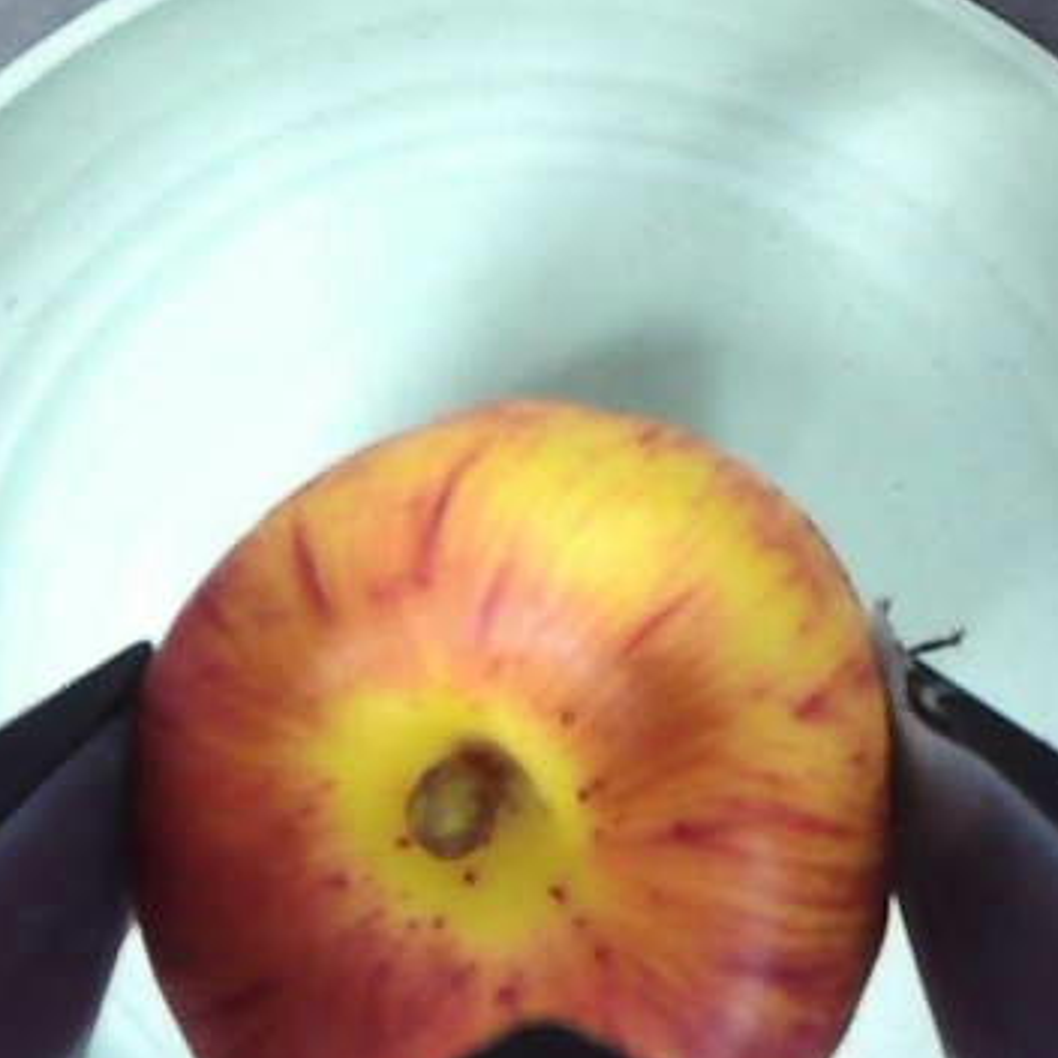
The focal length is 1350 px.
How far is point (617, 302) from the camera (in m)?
0.189
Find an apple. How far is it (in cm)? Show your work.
Location: (515, 725)
Endpoints: (139, 772), (888, 772)
Span in pixels = 888 - 139 = 749 px
Actual span ≈ 6.1 cm
Depth = focal length × actual span / span in pixels = 1350 × 6.1 / 749 = 11.0 cm
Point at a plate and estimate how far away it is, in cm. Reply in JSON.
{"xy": [401, 160], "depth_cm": 18.6}
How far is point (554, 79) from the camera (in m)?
0.180
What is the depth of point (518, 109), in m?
0.183
